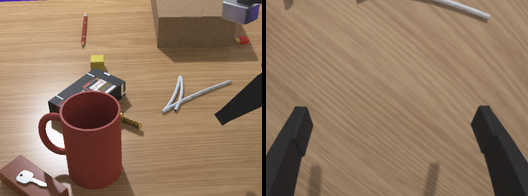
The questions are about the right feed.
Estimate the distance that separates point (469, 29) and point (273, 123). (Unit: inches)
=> 9 inches
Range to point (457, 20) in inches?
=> 7 inches
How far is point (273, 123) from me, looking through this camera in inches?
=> 7 inches
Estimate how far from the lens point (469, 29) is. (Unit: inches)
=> 7 inches
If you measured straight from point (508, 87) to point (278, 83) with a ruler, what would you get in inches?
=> 10 inches
